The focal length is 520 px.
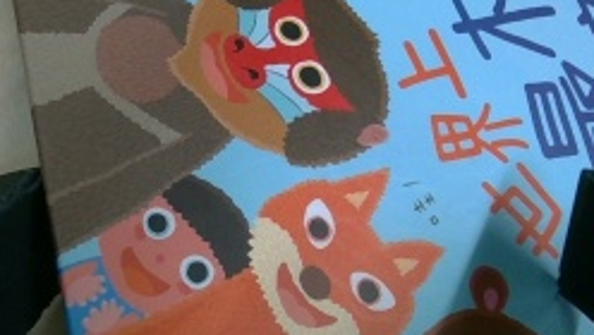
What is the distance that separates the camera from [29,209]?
73mm

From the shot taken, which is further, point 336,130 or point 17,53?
point 17,53

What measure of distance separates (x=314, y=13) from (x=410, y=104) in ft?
0.083

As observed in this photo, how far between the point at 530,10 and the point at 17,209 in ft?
0.367

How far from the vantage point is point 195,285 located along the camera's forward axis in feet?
0.257

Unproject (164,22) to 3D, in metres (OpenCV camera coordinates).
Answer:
(-0.024, -0.026, 0.090)

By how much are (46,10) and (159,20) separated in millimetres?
19

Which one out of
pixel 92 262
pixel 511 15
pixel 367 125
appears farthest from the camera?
pixel 511 15

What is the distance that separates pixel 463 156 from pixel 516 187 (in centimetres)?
1.2

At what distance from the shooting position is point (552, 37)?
0.118 meters

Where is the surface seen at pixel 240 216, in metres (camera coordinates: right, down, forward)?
(-0.009, 0.008, 0.084)

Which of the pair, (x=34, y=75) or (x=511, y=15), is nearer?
(x=34, y=75)

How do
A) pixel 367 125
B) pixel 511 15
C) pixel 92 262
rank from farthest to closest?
pixel 511 15
pixel 367 125
pixel 92 262

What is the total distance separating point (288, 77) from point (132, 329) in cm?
5.0

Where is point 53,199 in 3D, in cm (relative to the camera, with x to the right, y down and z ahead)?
(-3.6, 0.5, 7.6)

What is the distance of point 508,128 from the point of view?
0.105 m

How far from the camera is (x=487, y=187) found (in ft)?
0.323

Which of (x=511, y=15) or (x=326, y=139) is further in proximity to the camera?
(x=511, y=15)

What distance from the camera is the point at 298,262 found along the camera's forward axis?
84mm

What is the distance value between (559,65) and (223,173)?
3.08 inches

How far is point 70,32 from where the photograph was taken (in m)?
0.085

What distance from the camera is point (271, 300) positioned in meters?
0.081

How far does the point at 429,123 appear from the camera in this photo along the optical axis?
0.327ft
